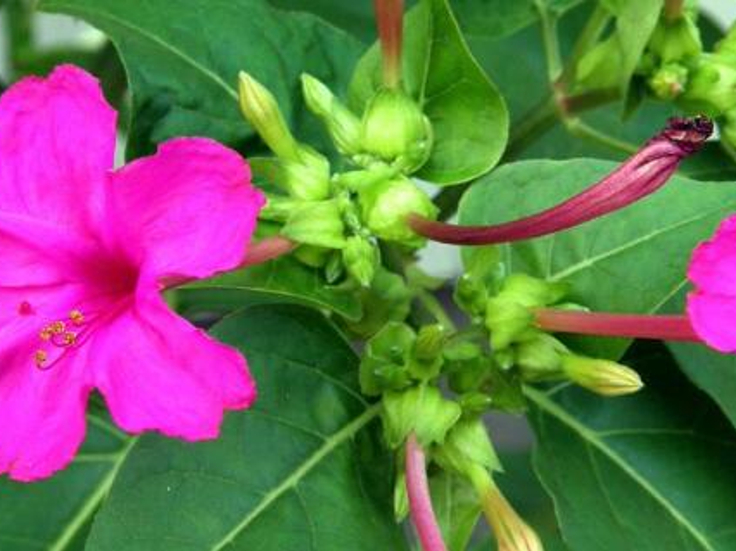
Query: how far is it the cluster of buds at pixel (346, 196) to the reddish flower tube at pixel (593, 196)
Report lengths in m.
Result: About 0.030 meters
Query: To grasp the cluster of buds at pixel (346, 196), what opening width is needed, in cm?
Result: About 1.8 centimeters
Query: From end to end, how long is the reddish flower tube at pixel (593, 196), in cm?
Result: About 2.5 centimeters
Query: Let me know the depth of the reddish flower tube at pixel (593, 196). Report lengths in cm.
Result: About 18.6 centimeters
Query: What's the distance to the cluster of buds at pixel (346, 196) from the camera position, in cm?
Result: About 20.6 centimeters
